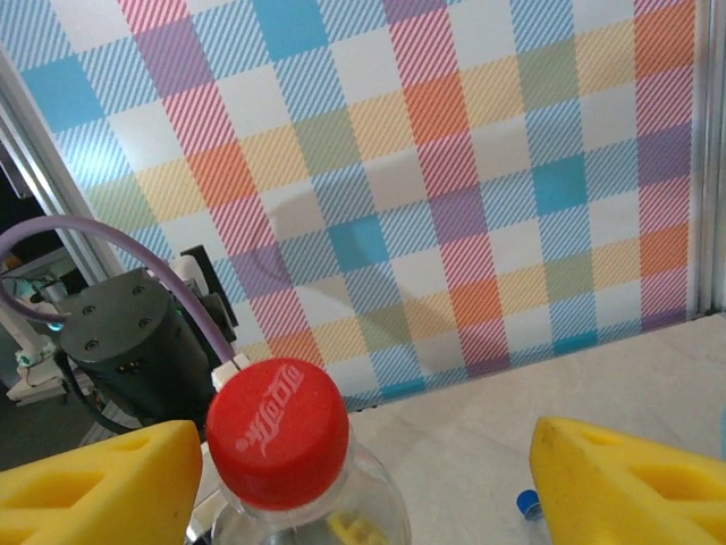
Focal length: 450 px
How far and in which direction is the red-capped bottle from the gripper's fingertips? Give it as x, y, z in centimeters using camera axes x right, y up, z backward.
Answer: (-1.2, -0.7, 0.5)
